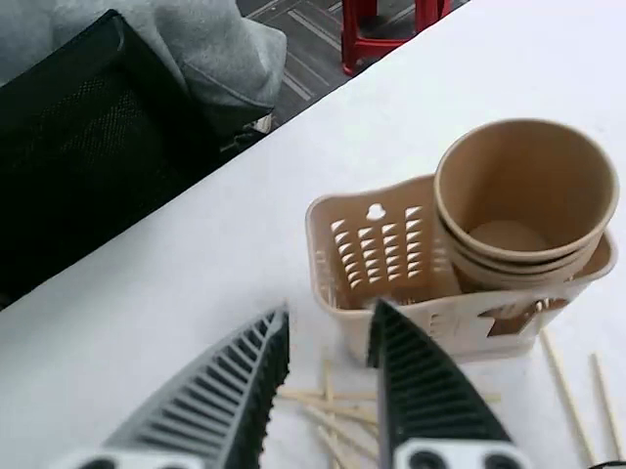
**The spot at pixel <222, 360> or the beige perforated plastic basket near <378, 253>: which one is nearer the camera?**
The spot at pixel <222, 360>.

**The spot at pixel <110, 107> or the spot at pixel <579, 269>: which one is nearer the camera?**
The spot at pixel <579, 269>.

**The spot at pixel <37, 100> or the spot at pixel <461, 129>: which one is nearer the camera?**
The spot at pixel <37, 100>.

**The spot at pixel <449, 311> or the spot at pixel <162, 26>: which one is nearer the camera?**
The spot at pixel <449, 311>.

